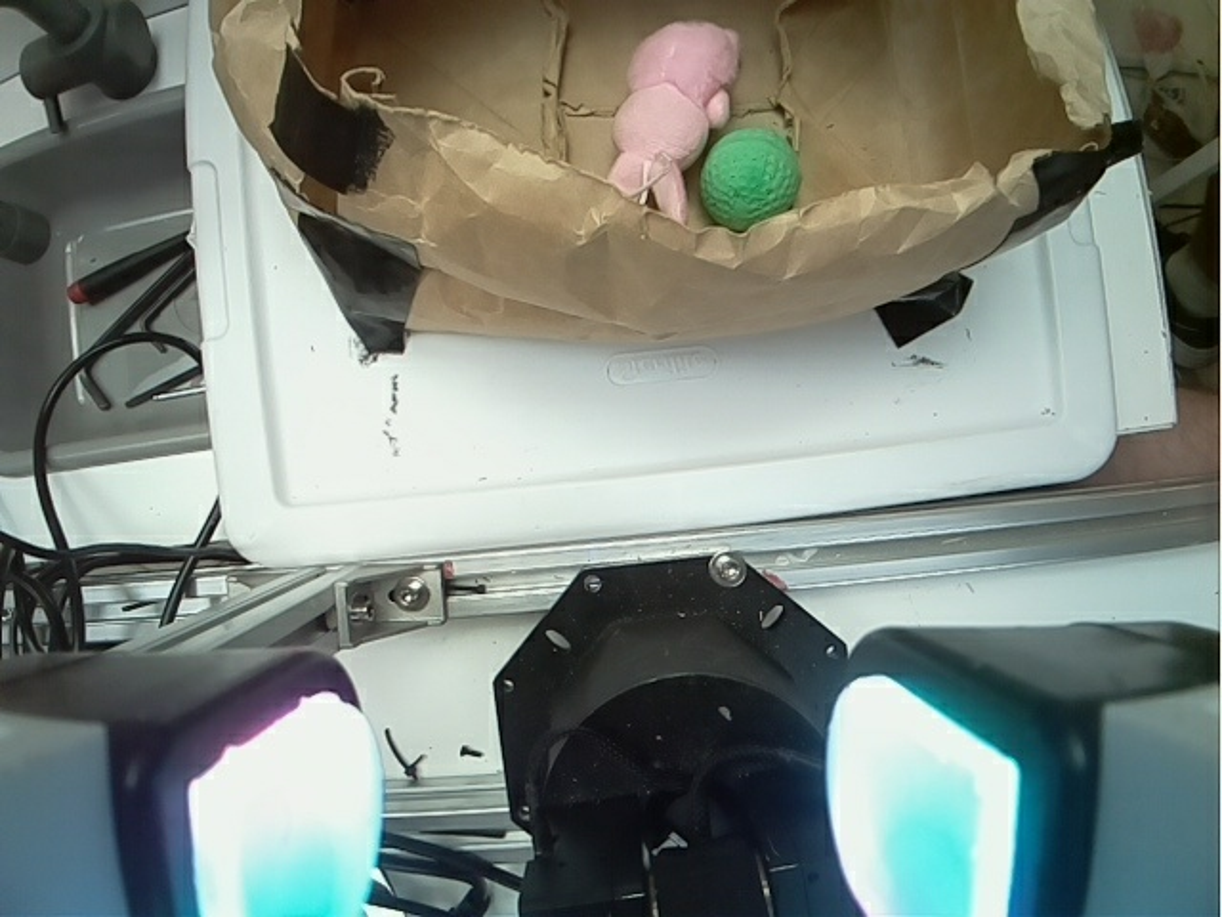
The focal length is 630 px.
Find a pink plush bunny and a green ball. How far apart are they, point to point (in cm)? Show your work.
Pink plush bunny: at (674, 102), depth ≈ 24.1 cm
Green ball: at (749, 180), depth ≈ 24.5 cm
Gap in the image plane ≈ 4.2 cm
Depth gap = 24.5 − 24.1 = 0.4 cm
Distance = √(gap in the image plane² + depth gap²) = √(4.2² + 0.4²) = 4.2 cm
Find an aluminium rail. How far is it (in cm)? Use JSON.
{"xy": [766, 564], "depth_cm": 28.7}
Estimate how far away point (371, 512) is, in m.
0.295
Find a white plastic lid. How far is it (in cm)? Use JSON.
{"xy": [671, 440], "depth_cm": 28.5}
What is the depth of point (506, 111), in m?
0.278
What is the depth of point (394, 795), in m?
0.319
